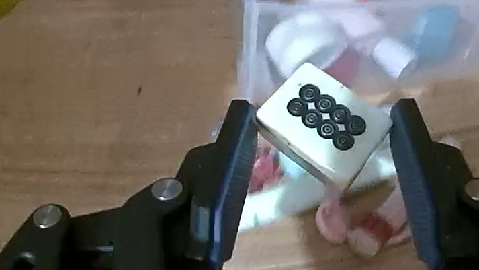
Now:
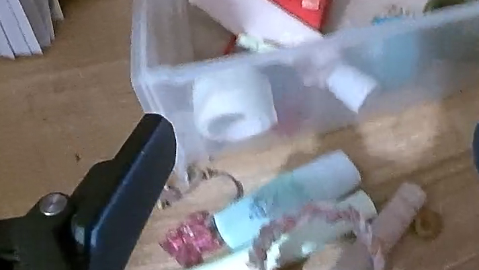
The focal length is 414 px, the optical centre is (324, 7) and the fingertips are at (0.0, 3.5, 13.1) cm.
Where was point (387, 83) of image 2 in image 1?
[424, 58]
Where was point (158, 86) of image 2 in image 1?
[264, 15]
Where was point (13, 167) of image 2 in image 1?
[65, 95]
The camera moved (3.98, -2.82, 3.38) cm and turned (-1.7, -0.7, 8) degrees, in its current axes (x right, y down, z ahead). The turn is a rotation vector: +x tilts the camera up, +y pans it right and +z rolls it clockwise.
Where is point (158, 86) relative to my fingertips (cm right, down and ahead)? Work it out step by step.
In image 1: (264, 15)
Lens distortion: too large to triangulate
Depth ≈ 14.7 cm
Right of the camera ≈ -6.3 cm
Down from the camera ≈ 3.0 cm
Offset = (right, down, depth) − fingertips = (-6.3, 3.0, 14.7) − (0.0, 3.5, 13.1) = (-6.3, -0.5, 1.6) cm
Between the fingers? no
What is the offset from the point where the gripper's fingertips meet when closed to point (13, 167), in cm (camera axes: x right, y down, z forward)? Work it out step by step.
In image 1: (65, 95)
Lens distortion: too large to triangulate
Depth ≈ 17.7 cm
Right of the camera ≈ -18.2 cm
Down from the camera ≈ 9.4 cm
Offset = (right, down, depth) − fingertips = (-18.2, 9.4, 17.7) − (0.0, 3.5, 13.1) = (-18.2, 5.9, 4.6) cm
Between the fingers? no
